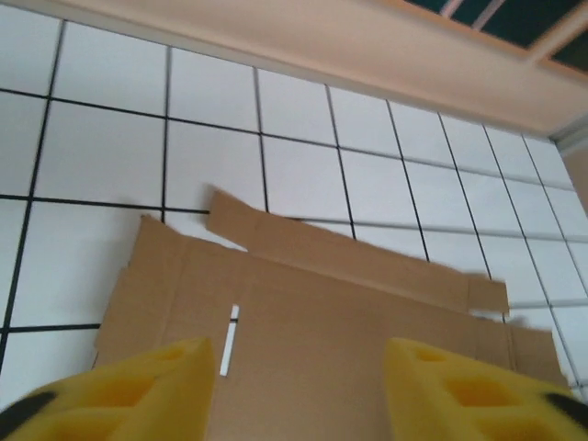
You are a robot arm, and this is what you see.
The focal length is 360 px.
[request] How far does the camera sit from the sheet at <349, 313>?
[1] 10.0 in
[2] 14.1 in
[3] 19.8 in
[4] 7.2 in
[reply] 2
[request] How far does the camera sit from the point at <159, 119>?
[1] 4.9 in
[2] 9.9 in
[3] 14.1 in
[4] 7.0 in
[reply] 3
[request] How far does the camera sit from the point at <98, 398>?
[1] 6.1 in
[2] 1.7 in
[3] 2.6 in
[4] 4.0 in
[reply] 3
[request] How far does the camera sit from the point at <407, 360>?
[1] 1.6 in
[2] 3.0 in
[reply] 2
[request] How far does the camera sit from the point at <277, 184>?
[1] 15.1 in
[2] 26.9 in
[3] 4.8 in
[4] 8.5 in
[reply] 1
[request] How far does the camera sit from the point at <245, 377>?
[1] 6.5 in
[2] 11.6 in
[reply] 2
